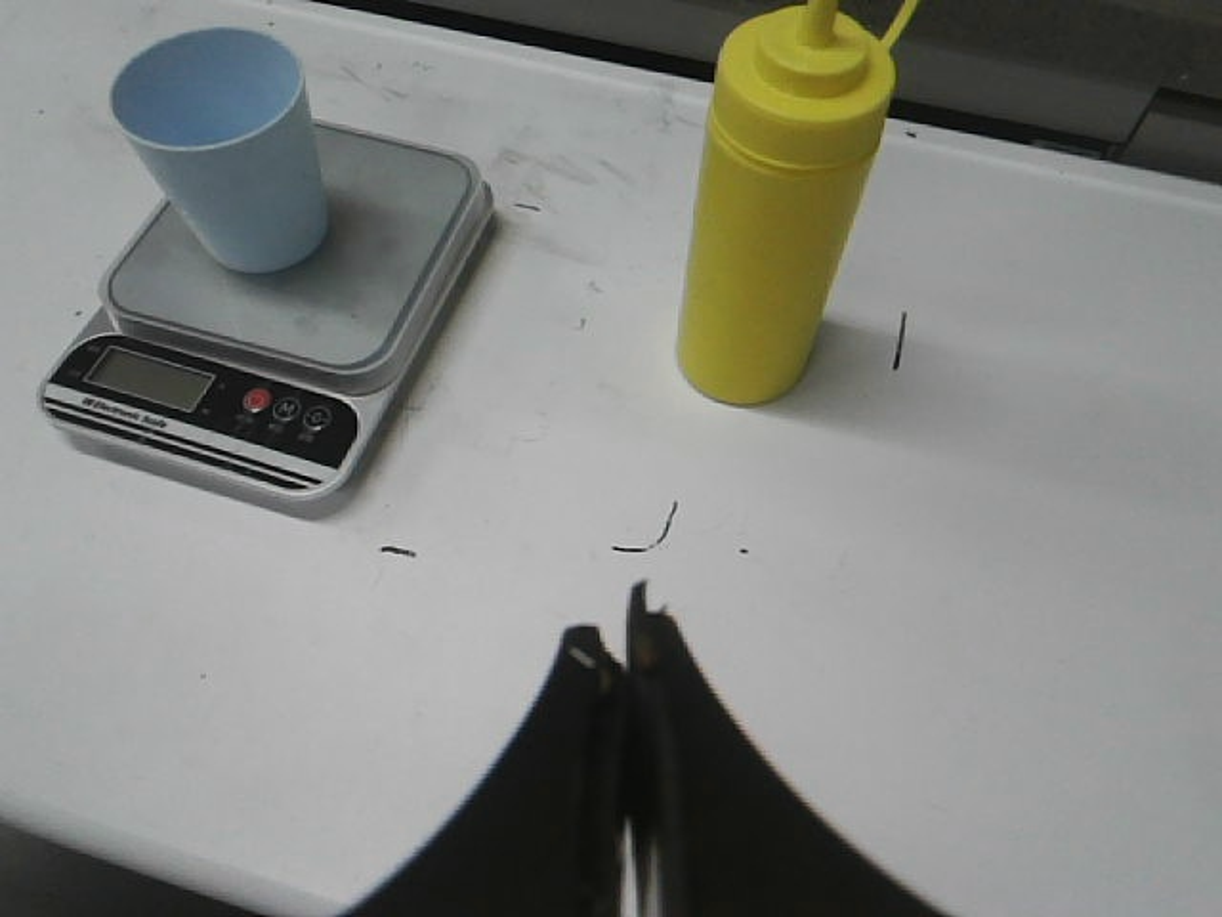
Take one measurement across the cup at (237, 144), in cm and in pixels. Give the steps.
Real size: about 7.0 cm
Edge pixels: (164, 194), (306, 99)
Apparent size = sqrt((306 - 164)^2 + (194 - 99)^2) = 171 px
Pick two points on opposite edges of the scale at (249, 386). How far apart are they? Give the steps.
Real size: about 14.8 cm
Edge pixels: (140, 229), (409, 379)
Apparent size = sqrt((409 - 140)^2 + (379 - 229)^2) = 308 px
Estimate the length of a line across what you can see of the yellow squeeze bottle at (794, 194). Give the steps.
Real size: about 5.9 cm
Edge pixels: (701, 170), (856, 210)
Apparent size = sqrt((856 - 701)^2 + (210 - 170)^2) = 160 px
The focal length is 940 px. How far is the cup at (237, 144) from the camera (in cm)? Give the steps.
Depth = focal length * real size / apparent size = 940 * 7.0 / 171 = 38.5 cm
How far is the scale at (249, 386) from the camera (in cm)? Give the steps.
Depth = focal length * real size / apparent size = 940 * 14.8 / 308 = 45.2 cm
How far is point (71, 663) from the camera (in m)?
0.371
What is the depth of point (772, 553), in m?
0.405
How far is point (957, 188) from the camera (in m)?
0.531
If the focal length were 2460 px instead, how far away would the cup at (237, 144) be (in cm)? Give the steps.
Depth = focal length * real size / apparent size = 2460 * 7.0 / 171 = 100.7 cm
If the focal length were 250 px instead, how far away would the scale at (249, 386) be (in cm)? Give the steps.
Depth = focal length * real size / apparent size = 250 * 14.8 / 308 = 12.0 cm
